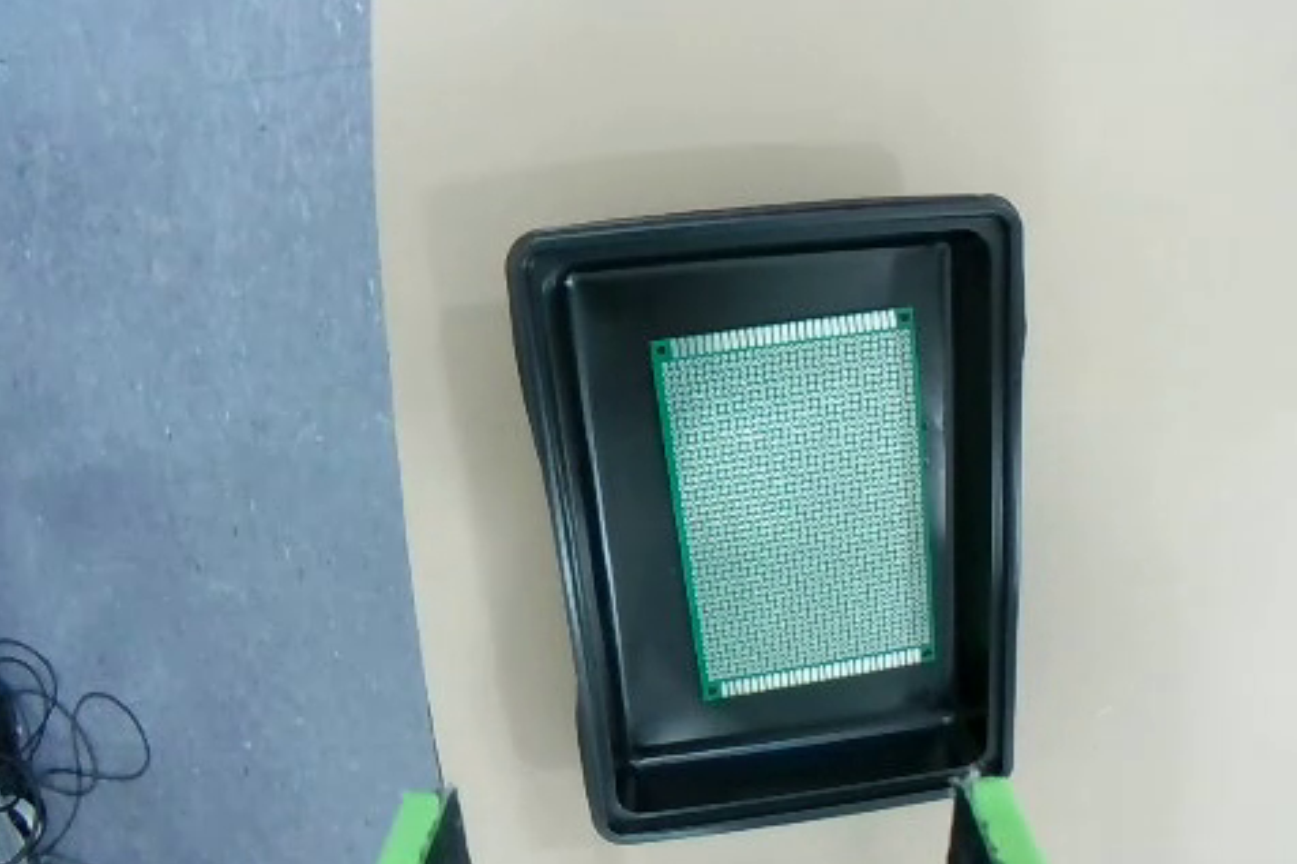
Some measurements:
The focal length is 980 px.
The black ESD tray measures 131 millimetres across.
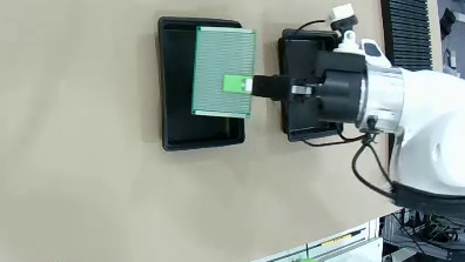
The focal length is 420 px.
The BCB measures 78 millimetres across.
